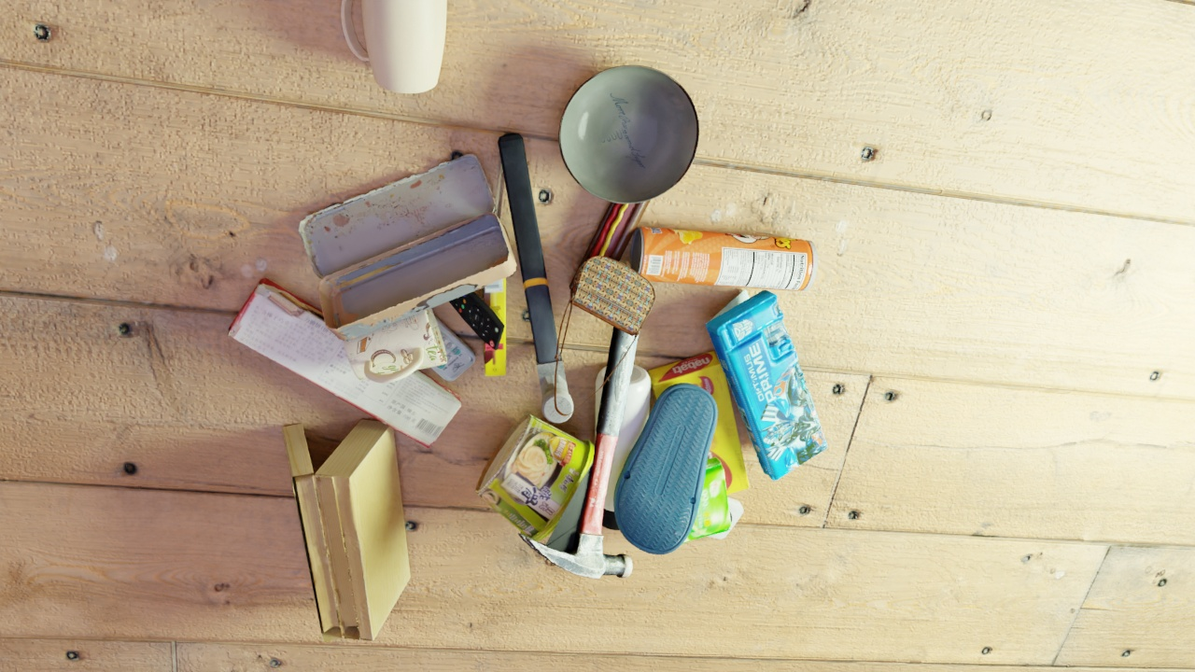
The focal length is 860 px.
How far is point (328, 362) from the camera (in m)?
0.996
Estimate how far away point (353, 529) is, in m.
0.994
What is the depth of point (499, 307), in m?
0.988
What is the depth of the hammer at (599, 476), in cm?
99.3
